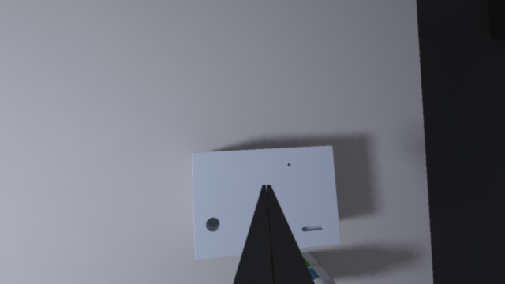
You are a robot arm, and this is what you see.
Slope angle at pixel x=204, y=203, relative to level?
0°
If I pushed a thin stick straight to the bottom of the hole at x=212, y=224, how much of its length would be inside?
0.018 m
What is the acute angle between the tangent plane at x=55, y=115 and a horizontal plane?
0°
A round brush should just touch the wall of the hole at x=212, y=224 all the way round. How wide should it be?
0.017 m
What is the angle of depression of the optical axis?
82°
